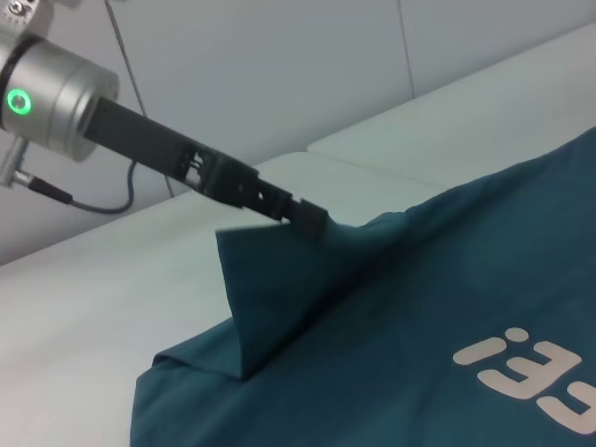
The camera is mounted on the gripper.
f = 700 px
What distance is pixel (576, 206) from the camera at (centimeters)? Maybe 57.1 cm.
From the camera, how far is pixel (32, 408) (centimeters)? I'd estimate 50.2 cm.
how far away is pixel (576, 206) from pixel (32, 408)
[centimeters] Close to 44.6 cm.
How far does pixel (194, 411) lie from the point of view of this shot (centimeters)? Estimated at 44.1 cm.
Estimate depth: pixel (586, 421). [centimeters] Looks like 35.0 cm.
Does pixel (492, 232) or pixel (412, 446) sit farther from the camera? Pixel (492, 232) lies farther out.
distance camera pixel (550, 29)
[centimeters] That's 113.4 cm.
